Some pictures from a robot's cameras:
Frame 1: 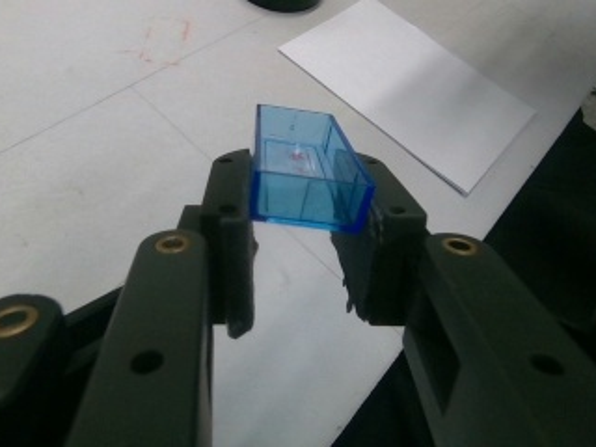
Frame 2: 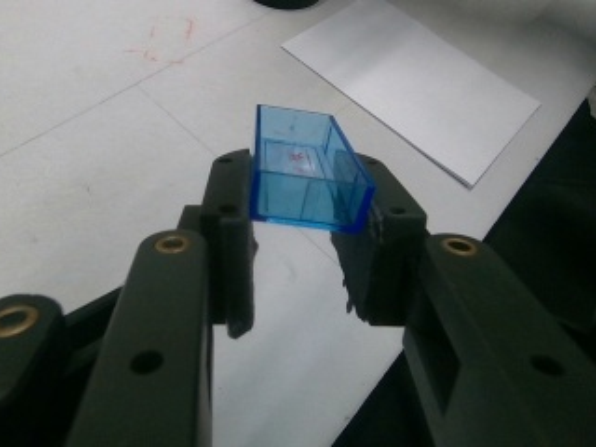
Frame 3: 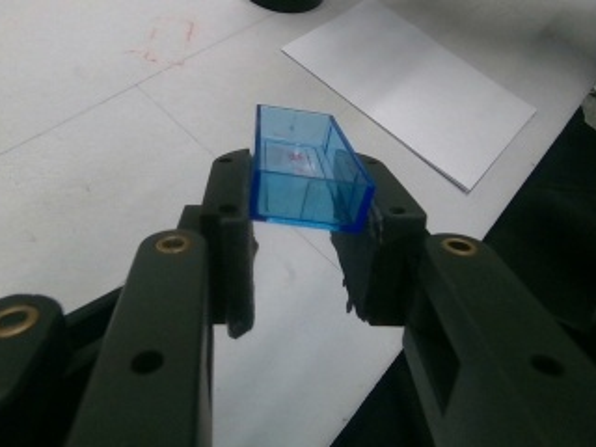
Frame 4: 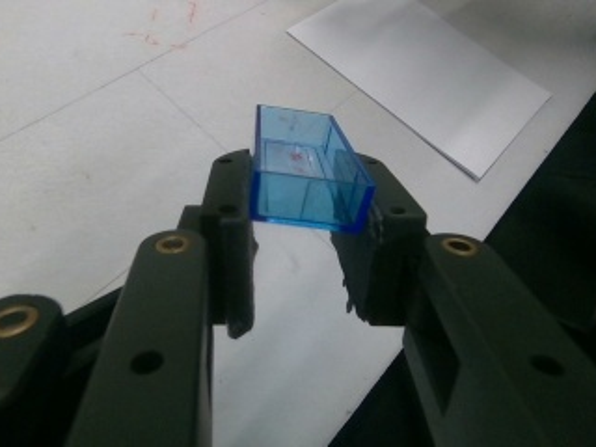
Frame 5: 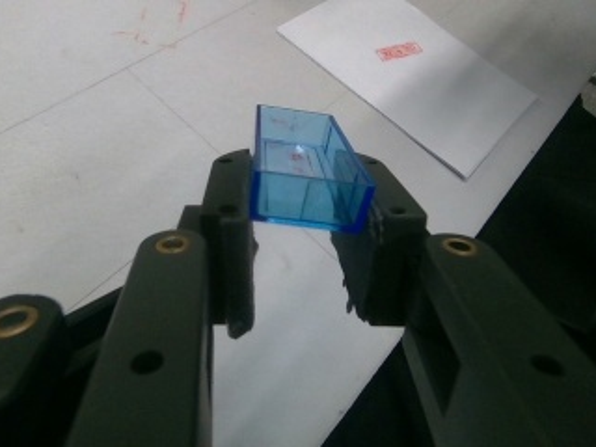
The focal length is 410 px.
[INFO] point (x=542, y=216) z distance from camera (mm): 242
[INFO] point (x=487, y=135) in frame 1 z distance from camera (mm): 269
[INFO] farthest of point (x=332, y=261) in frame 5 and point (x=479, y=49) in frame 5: point (x=479, y=49) in frame 5
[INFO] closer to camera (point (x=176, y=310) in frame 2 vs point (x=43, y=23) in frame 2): point (x=176, y=310) in frame 2
